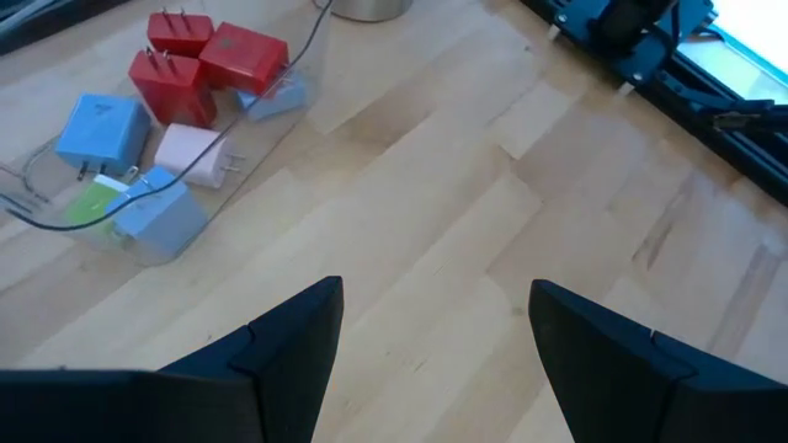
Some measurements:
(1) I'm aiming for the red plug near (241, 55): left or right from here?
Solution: Left.
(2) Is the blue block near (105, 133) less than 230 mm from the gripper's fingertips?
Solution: No
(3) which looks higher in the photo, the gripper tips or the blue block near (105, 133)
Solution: The blue block near (105, 133).
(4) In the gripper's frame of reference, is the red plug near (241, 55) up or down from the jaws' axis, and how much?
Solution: 75 mm up.
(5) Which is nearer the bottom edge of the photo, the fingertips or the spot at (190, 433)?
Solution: The spot at (190, 433).
